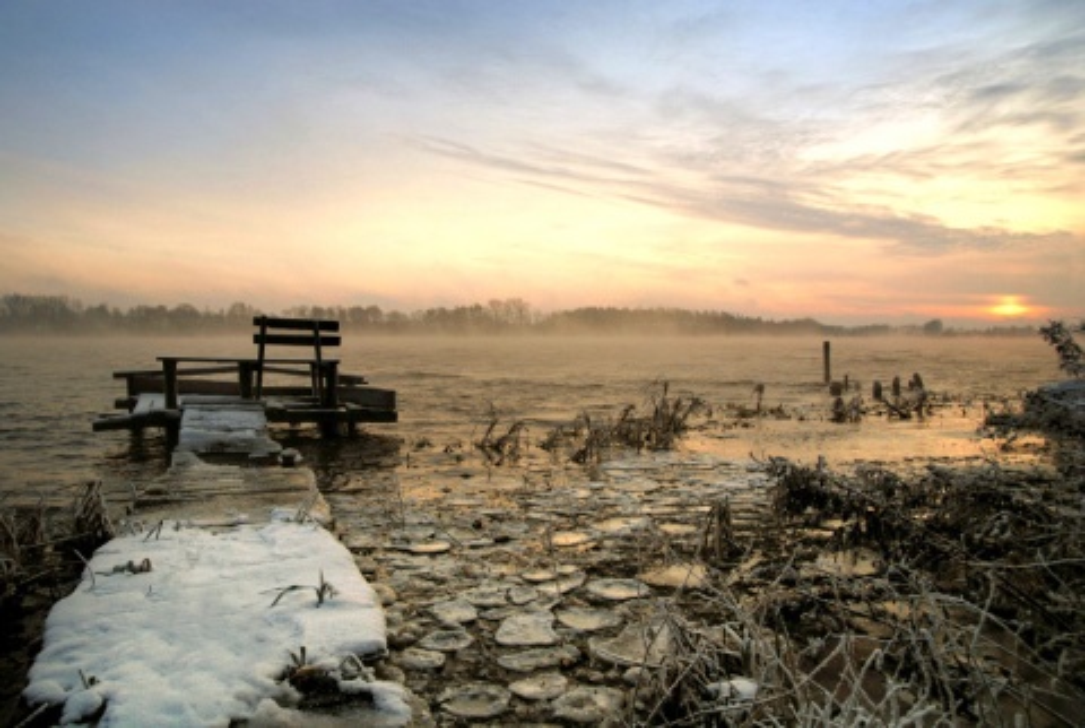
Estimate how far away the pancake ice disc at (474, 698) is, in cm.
347.9
